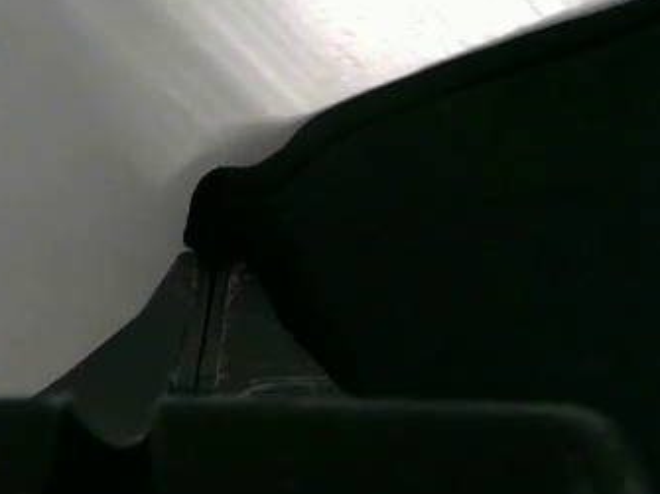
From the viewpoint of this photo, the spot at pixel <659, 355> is 169 millimeters away.
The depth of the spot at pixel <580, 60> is 139 millimeters.
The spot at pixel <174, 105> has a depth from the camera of 131 millimeters.
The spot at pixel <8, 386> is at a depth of 151 millimeters.
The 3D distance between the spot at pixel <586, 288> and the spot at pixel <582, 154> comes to 28 millimeters.
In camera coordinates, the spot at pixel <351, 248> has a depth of 149 millimeters.
